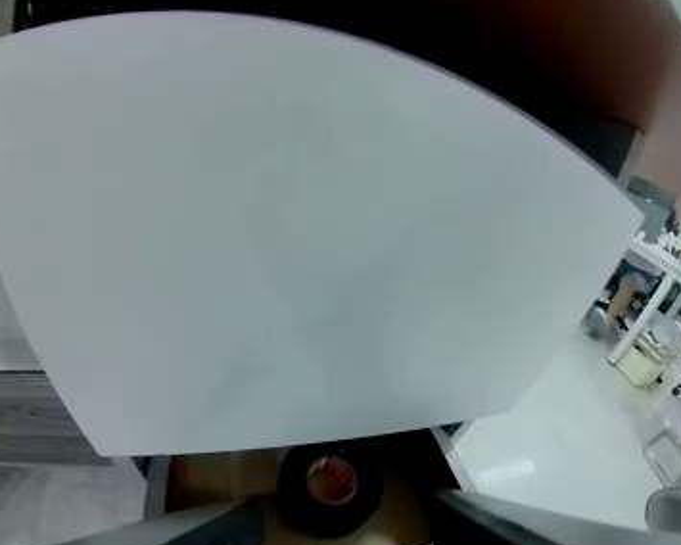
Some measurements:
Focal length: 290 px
What distance separates the point @ (x=213, y=482) from point (x=580, y=334) in cm? Answer in a sentence. The 3D distance between the point @ (x=213, y=482) and point (x=580, y=334) comes to 223.8 cm.
I'm trying to tell which is farther from the camera, point (x=135, y=185) or point (x=509, y=457). Answer in a sentence. Ranking point (x=135, y=185) and point (x=509, y=457) by depth, the farther comes out as point (x=509, y=457).
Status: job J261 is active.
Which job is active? The active job is J261.
Pick the farther one: the point @ (x=213, y=482) or point (x=589, y=198). Answer in a sentence. Depth comparison of the point @ (x=213, y=482) and point (x=589, y=198): the farther is the point @ (x=213, y=482).
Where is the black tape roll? The black tape roll is inside the open drawer, near the gripper's fingers.
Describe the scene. A large, plain white panel fills most of the view, with an open drawer holding a black roll just below it. The gripper's fingers show at the bottom edge. On the right, a shiny pale floor leads to a white table with a person partly visible near it.
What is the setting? It is an indoor room with a shiny pale floor and white furniture, possibly a lab or workspace.
